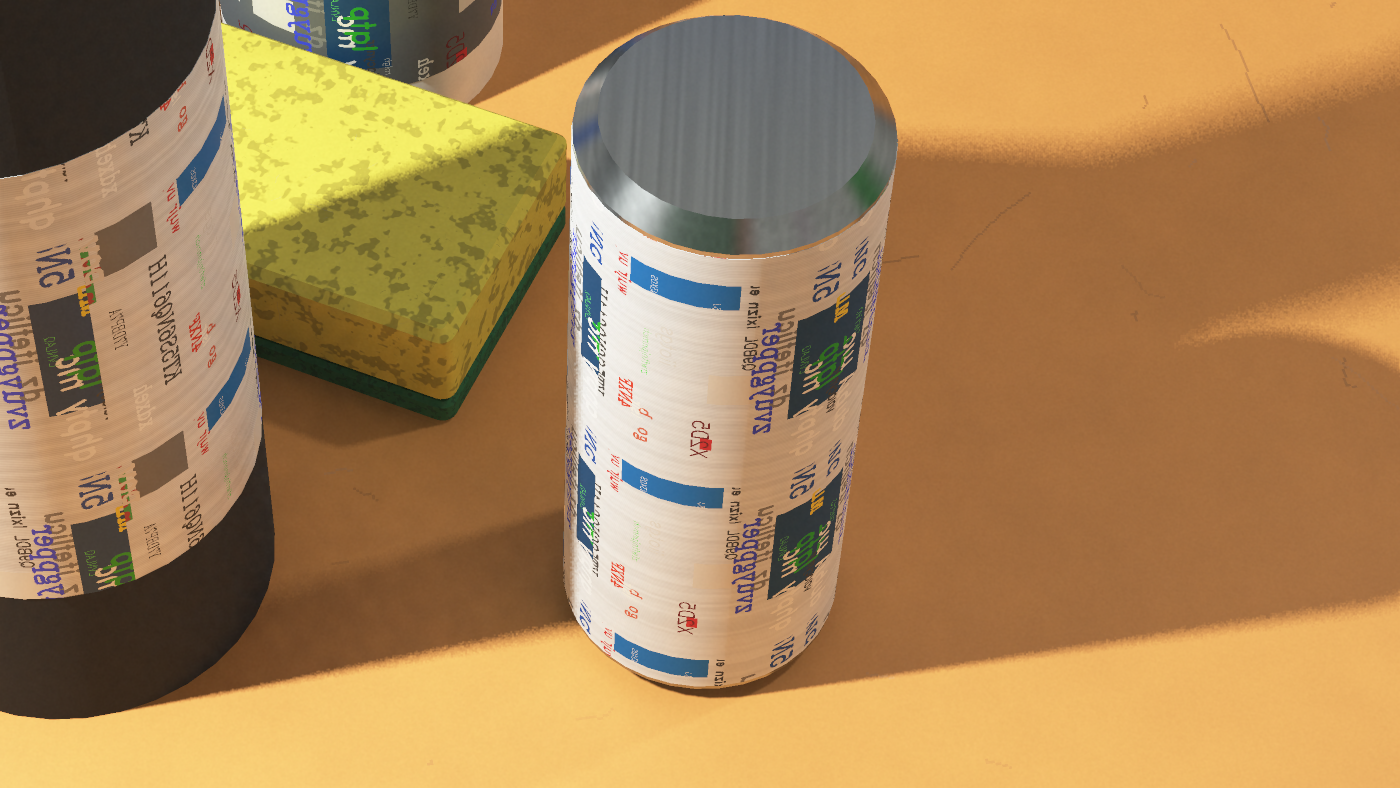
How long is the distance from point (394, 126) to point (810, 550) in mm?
140

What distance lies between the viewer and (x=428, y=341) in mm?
609

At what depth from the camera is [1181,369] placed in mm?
647

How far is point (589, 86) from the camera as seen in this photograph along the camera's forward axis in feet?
1.667

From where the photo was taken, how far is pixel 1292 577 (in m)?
0.615

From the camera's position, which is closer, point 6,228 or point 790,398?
point 6,228

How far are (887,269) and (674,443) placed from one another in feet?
0.466

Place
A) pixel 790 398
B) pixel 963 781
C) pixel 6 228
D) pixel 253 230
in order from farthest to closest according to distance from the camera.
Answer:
pixel 253 230 > pixel 963 781 > pixel 790 398 > pixel 6 228

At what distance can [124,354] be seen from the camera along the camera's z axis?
20.00 inches

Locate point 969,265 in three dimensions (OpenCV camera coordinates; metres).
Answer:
(0.057, -0.027, 0.662)

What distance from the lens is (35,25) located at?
0.444m

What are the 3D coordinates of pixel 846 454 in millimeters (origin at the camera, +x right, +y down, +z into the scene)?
(26, 11, 554)

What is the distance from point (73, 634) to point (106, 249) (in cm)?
10.1

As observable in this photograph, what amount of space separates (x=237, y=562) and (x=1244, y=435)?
0.207 metres

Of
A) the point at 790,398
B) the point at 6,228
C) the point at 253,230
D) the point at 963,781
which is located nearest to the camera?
the point at 6,228

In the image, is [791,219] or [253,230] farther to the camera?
[253,230]

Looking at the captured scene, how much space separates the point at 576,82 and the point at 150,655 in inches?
7.10

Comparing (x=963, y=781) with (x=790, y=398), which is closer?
(x=790, y=398)

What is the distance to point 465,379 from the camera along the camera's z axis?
0.629m

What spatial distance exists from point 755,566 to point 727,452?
3.6 centimetres

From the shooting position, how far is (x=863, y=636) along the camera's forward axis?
60.2 cm

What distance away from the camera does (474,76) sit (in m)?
0.680

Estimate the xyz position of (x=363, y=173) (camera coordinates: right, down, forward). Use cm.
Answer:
(-6.8, -4.5, 63.3)
